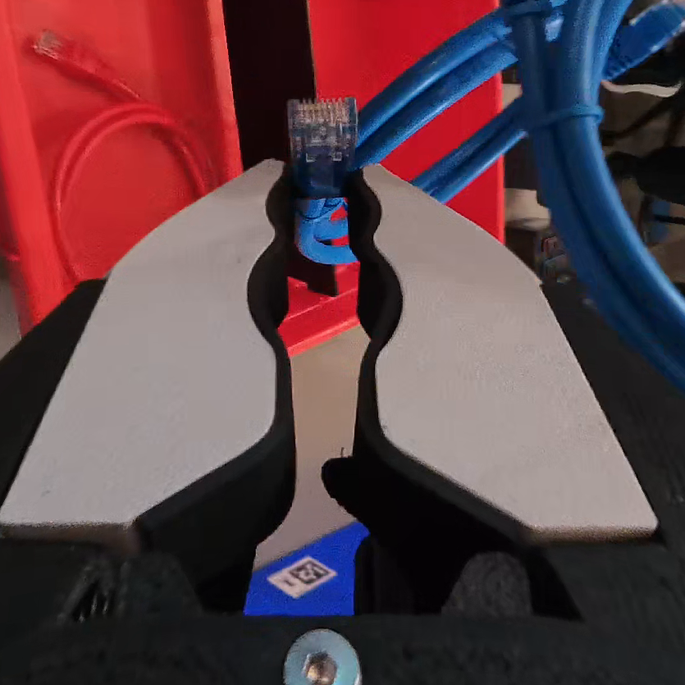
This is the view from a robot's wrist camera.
Operator: Taking point (x=567, y=317) as the reference, how far behind it is point (x=325, y=425) in depth (centimetres)? Reply in plain English.
Robot: 43.3 cm farther.
Operator: Am I right that point (x=399, y=256) is closer to the camera than point (x=606, y=474), or not? (Y/N)
Robot: N
Operator: Is it point (x=216, y=463) or point (x=343, y=380) that's farther from the camera? Reply in plain English.
Robot: It would be point (x=343, y=380).
Operator: From where this photo was taken, how far away is point (x=508, y=669) (centimetres)? Reply in plain English.
Robot: Roughly 5.6 cm from the viewpoint.
Operator: Find the distance between point (x=606, y=474) and point (x=508, y=669). Answer in centimetres. Reply in plain English.
Robot: 2.5 cm
